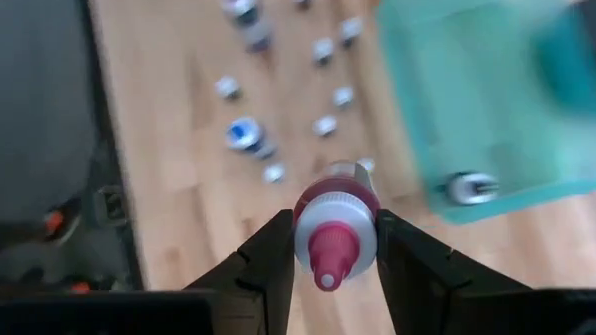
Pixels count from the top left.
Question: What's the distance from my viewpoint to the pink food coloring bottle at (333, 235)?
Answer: Maybe 9.7cm.

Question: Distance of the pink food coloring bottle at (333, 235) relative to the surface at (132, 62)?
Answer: About 44.7cm, straight-line.

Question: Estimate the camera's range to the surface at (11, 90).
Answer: It's roughly 125.7cm from the lens.

